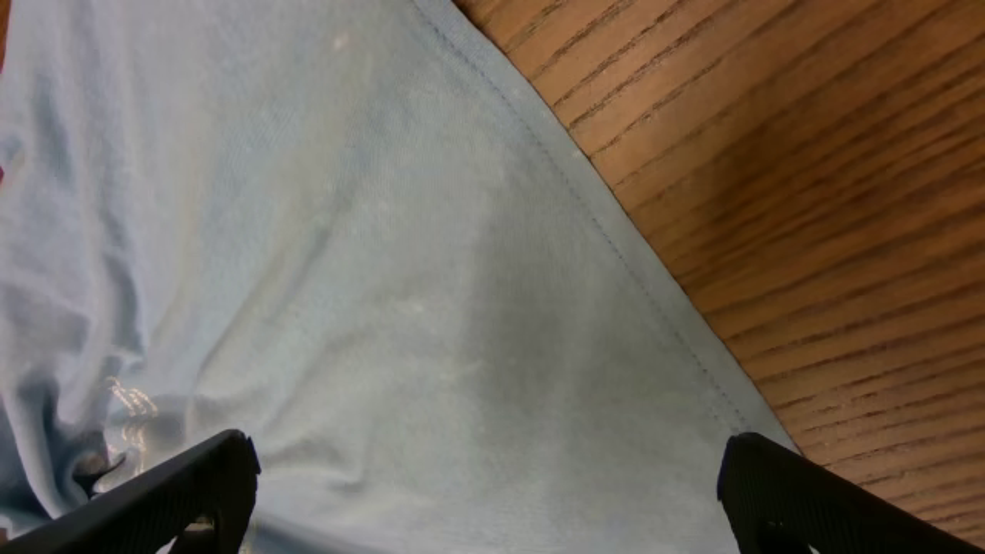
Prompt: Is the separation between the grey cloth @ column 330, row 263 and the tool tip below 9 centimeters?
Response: No.

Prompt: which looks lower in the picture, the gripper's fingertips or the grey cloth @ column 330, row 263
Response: The gripper's fingertips.

